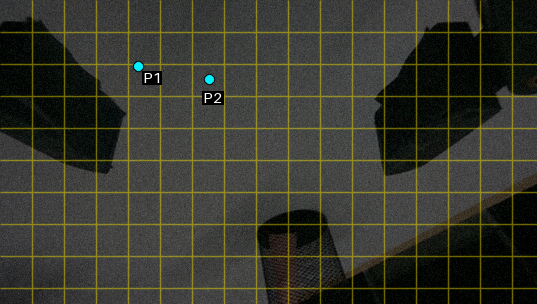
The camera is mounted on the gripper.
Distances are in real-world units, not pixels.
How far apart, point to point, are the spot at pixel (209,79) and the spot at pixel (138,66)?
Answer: 1.5 in
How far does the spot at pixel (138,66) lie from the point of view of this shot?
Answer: 5.8 in
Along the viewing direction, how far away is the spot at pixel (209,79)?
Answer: 6.3 in
